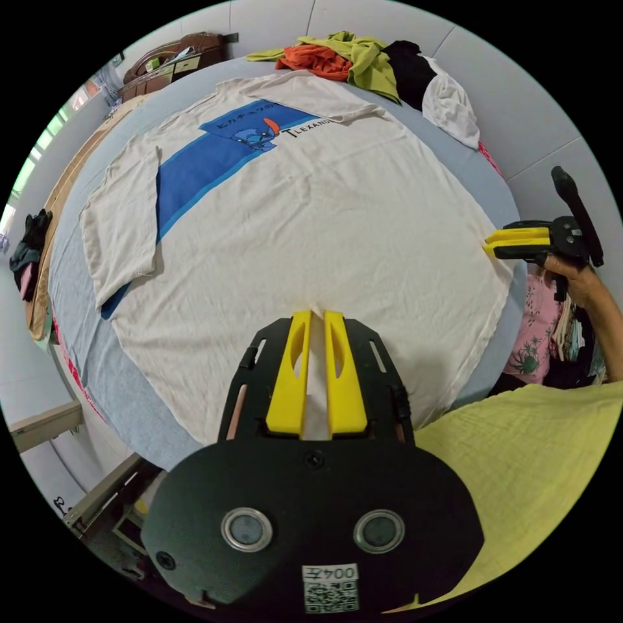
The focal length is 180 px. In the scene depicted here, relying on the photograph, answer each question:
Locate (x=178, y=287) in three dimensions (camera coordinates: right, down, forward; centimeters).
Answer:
(-15.7, -3.5, 17.3)

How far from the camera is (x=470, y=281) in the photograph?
225 millimetres

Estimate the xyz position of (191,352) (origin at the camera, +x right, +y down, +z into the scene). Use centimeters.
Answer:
(-13.7, 3.8, 17.3)

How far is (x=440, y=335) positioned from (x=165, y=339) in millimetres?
345

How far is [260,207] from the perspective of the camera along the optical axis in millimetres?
188

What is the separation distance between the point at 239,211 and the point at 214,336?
0.148 meters

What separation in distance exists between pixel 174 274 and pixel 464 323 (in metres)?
0.393

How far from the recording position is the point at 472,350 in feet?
0.714

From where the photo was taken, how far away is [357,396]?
71 mm

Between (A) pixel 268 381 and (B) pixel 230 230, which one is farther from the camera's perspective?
(B) pixel 230 230

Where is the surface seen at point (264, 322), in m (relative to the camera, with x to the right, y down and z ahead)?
(-0.053, 0.006, 0.185)

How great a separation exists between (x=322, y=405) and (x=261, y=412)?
5.53 inches

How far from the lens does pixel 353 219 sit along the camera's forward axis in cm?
20.2

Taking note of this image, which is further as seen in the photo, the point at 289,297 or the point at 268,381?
the point at 289,297

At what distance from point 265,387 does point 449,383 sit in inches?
10.24

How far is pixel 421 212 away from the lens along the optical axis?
0.218m

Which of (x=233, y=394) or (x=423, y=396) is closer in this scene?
(x=233, y=394)

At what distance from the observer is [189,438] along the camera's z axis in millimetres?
166

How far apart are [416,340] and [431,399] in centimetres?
9.0

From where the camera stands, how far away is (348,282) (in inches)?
7.79

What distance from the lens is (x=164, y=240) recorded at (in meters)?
0.171
